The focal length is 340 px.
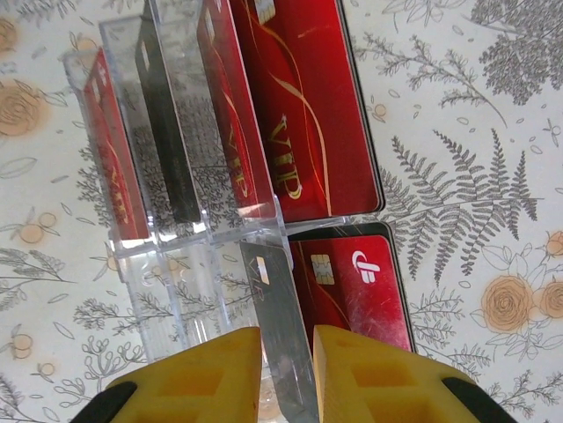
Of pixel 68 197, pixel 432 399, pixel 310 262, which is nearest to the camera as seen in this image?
pixel 432 399

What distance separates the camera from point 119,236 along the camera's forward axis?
0.194 metres

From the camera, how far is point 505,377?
0.779ft

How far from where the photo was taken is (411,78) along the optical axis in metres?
0.220

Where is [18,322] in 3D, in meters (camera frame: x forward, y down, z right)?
(0.187, 0.061, -0.147)

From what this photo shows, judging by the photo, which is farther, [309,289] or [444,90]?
[444,90]

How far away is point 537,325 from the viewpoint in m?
0.241

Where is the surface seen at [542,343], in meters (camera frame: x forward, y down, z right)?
(0.242, 0.094, 0.184)

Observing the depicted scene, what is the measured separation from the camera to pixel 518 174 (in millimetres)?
235

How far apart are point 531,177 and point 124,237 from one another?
0.267 meters

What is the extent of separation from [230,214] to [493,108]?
0.200 meters

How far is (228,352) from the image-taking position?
2.93 inches

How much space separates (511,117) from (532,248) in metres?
0.092

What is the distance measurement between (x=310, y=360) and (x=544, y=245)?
0.703ft

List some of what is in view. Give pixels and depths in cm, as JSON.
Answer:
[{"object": "red credit cards", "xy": [299, 106], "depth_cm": 11.4}]

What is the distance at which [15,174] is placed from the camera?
185 mm

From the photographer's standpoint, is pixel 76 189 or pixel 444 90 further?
pixel 444 90

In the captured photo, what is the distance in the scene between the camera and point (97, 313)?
7.63 inches
